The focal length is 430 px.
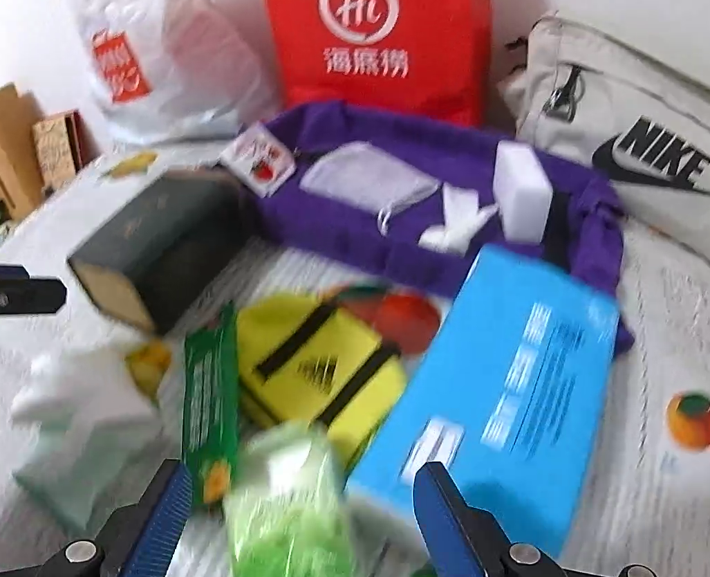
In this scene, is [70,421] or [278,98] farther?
[278,98]

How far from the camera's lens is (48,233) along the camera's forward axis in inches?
15.51

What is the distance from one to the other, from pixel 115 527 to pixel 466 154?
424mm

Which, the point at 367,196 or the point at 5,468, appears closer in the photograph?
the point at 5,468

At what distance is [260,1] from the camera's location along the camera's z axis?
498 millimetres

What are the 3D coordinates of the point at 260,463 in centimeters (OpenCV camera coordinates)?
(-4.1, 7.6, 17.2)

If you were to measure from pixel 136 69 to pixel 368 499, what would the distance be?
1.632 ft

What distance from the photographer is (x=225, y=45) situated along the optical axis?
0.433m

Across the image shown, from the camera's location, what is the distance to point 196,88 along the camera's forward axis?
43.6cm

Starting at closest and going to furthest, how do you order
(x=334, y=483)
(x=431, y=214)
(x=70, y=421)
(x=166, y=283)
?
(x=334, y=483), (x=70, y=421), (x=166, y=283), (x=431, y=214)

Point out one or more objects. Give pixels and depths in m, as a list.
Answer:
- blue box [502,385]: 0.166 m
- yellow pouch [321,364]: 0.230 m
- green packet [286,524]: 0.151 m

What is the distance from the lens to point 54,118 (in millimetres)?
712

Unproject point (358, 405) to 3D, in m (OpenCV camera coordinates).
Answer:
(0.002, 0.057, 0.203)

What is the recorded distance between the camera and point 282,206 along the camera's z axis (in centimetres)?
30.9

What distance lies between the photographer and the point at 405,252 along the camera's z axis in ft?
0.899

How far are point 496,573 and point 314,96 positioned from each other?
0.505 m

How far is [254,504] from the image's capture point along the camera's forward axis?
160mm

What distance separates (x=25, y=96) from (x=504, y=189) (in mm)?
1039
